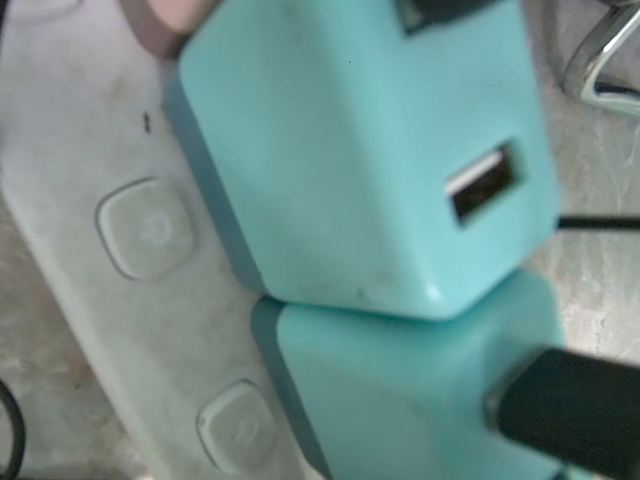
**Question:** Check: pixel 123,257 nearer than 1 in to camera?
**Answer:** No.

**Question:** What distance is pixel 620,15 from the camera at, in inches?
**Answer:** 7.1 in.

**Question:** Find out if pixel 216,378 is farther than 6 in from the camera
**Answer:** No.

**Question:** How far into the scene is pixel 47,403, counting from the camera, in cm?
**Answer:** 8.5 cm.

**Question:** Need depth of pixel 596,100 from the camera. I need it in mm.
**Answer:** 205 mm.

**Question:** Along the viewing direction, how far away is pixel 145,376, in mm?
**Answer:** 72 mm.

